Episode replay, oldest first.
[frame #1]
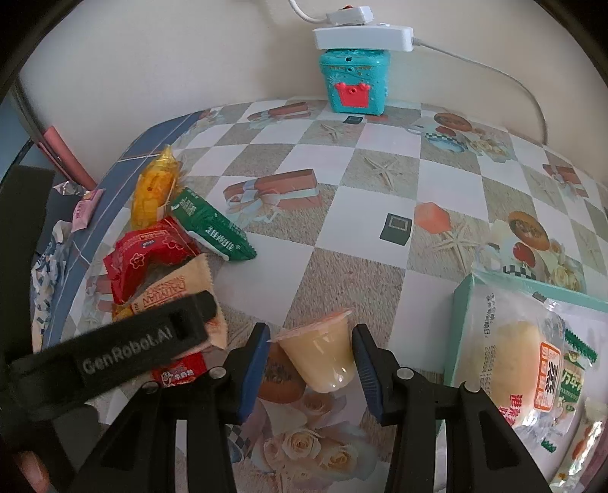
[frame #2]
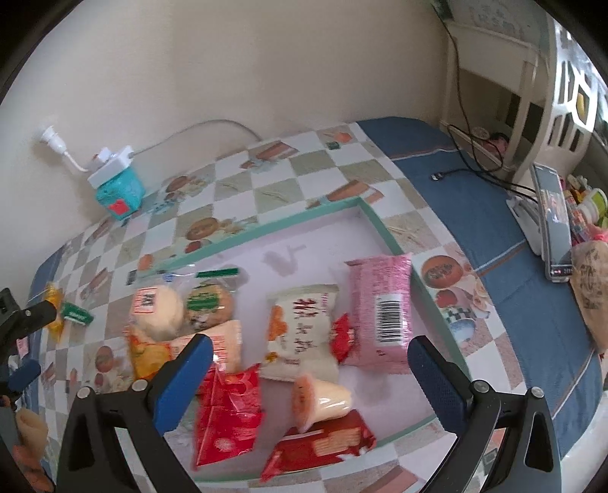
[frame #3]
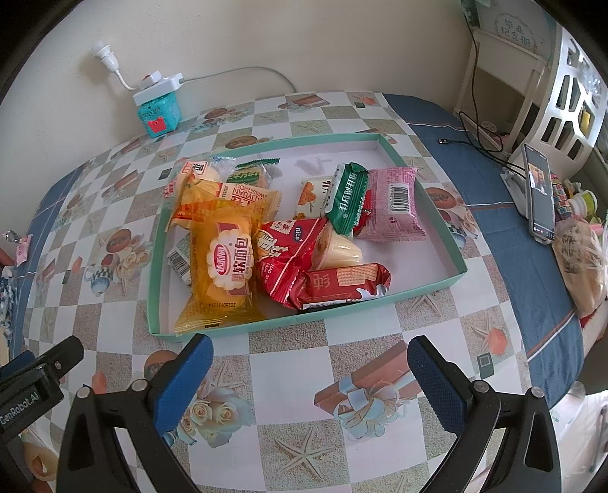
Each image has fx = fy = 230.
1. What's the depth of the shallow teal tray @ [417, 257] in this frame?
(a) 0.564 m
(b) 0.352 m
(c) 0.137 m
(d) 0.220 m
d
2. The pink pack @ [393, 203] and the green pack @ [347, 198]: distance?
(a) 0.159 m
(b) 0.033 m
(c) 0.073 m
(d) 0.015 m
c
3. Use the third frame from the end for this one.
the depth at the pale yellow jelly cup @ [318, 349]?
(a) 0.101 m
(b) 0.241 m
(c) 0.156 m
a
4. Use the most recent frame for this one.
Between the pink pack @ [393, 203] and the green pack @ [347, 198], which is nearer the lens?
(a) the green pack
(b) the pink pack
a
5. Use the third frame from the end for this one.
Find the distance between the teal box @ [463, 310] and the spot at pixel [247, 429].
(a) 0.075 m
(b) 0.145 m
b
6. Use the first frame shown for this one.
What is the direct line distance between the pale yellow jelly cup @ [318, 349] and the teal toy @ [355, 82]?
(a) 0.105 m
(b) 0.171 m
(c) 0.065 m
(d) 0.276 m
d
